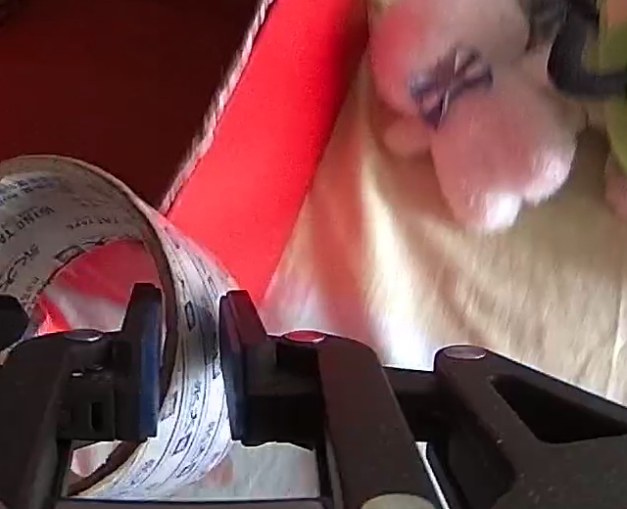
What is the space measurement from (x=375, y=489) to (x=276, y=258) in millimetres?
245

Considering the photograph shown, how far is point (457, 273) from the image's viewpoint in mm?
300

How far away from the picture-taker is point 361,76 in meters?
0.335

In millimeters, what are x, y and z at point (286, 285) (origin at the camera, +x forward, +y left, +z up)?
(308, 11, -13)

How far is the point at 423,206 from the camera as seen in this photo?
12.27 inches

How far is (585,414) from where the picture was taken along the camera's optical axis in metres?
0.080

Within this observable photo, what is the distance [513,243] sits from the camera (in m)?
0.300

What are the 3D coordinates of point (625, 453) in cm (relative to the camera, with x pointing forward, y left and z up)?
(7.0, -3.3, -2.2)

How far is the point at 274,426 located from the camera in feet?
0.316

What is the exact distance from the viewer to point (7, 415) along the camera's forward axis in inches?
2.87

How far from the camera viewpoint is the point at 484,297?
11.60 inches

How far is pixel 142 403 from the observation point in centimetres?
9.9

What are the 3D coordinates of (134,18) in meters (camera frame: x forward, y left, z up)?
(0.370, 0.095, 0.127)

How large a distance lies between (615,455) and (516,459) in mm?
11
